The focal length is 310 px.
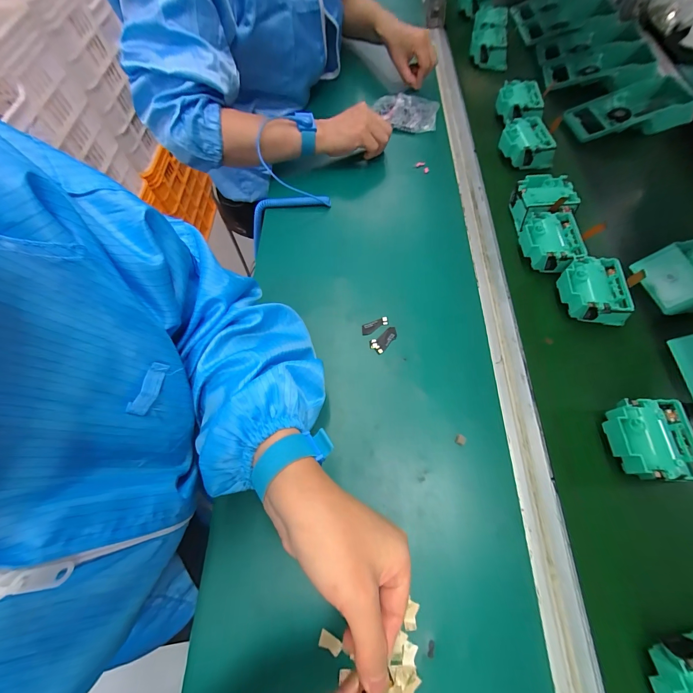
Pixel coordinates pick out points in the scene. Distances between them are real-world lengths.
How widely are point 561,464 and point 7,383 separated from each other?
44.8 cm

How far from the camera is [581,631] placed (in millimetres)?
265

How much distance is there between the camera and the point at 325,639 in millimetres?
263

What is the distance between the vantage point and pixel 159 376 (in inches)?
8.76

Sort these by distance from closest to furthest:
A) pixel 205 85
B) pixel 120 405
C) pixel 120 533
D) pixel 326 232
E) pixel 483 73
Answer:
pixel 120 533 → pixel 120 405 → pixel 205 85 → pixel 326 232 → pixel 483 73

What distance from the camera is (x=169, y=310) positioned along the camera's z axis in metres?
0.229

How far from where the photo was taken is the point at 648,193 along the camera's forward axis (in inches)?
24.60

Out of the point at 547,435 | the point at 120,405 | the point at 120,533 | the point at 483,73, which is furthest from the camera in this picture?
the point at 483,73

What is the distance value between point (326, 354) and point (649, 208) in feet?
2.511

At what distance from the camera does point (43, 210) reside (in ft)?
0.483

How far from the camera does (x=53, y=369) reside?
0.566ft

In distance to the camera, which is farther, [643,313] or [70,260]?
[643,313]

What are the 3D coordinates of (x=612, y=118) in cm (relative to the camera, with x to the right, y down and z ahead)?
(48.1, -41.1, 55.5)

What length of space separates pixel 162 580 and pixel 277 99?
726mm

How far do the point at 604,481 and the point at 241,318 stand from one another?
40.2 cm

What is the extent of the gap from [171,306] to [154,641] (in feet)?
1.289

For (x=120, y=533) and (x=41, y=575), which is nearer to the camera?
(x=41, y=575)

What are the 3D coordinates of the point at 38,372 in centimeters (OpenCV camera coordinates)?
(-16.7, 1.4, 16.7)

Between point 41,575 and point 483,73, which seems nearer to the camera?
point 41,575

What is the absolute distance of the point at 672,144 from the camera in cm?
56.3

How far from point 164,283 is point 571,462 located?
0.418 m

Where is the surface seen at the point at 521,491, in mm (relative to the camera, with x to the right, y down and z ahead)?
(175, 145, 308)

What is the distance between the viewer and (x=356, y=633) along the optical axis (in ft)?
0.601
